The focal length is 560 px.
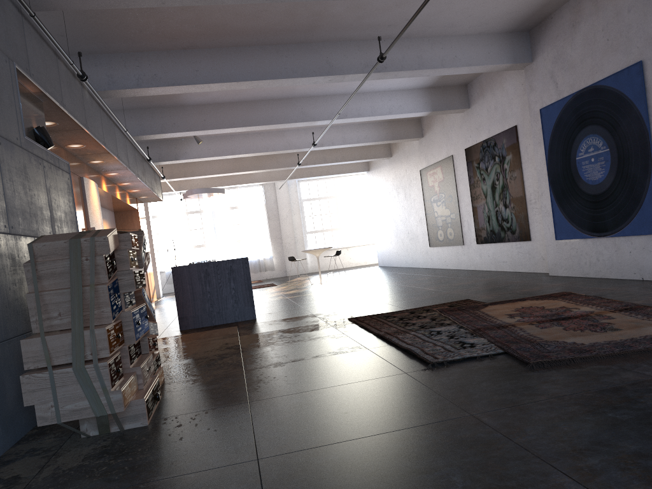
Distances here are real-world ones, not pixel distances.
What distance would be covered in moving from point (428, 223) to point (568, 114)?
23.4ft

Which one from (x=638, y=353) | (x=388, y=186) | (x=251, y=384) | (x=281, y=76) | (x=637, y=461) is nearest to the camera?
(x=637, y=461)

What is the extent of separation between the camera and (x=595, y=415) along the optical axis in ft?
8.77

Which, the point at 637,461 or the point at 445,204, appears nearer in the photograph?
the point at 637,461

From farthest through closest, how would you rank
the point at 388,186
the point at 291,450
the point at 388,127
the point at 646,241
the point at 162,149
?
1. the point at 388,186
2. the point at 388,127
3. the point at 162,149
4. the point at 646,241
5. the point at 291,450

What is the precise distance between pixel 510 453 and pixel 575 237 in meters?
6.87

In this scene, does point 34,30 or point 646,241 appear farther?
point 646,241

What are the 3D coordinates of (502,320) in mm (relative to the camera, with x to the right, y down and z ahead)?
(1477, 617, 5454)

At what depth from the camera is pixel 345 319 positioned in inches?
286

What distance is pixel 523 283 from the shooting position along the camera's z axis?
878 centimetres

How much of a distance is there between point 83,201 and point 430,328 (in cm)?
555

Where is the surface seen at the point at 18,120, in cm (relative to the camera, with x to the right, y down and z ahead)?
(-257, -106, 438)

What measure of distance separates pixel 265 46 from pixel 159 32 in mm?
1548

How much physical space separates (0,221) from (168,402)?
1661 millimetres

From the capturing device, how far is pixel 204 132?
1090 cm

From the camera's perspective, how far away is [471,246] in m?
12.8

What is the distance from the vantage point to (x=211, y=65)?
800 cm

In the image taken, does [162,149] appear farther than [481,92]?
Yes

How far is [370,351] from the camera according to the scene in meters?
4.96

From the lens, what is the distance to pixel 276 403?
364 cm

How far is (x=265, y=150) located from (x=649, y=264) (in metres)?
9.36

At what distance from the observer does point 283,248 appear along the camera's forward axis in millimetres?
22390

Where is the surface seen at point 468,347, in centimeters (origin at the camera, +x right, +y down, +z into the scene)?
(94, 72, 448)
